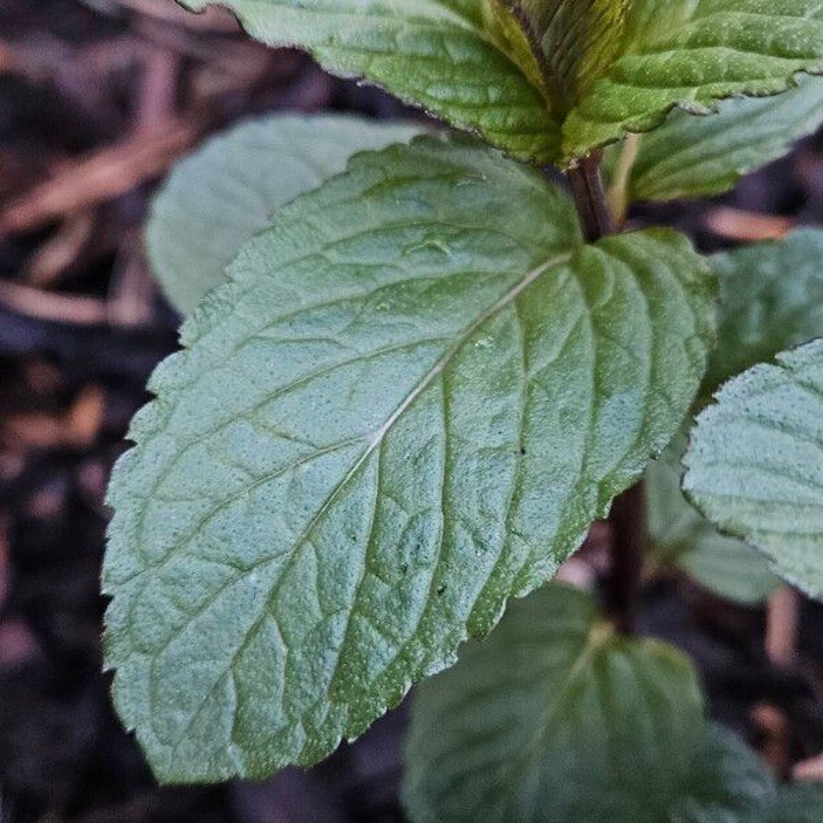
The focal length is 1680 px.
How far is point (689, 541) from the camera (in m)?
0.20
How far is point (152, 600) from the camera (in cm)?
13.6
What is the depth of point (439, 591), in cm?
13.4
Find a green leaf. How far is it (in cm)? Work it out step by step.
Pixel: (379, 446)
Endpoints: (132, 726), (576, 227)
Size in pixels = sqrt((576 - 132)**2 + (726 - 227)**2) = 668 px
Actual size ~ 5.5 cm
Depth = focal length * actual size / size in pixels = 1680 * 5.5 / 668 = 13.8 cm
